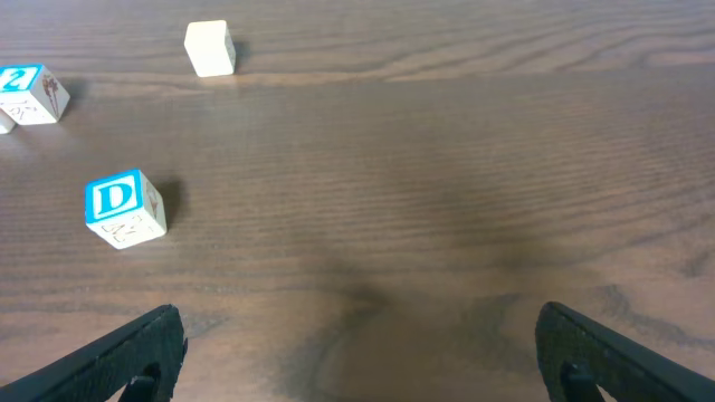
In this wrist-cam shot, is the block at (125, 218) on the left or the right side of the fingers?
left
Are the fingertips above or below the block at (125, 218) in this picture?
below
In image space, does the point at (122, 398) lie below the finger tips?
yes
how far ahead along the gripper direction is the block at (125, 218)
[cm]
10
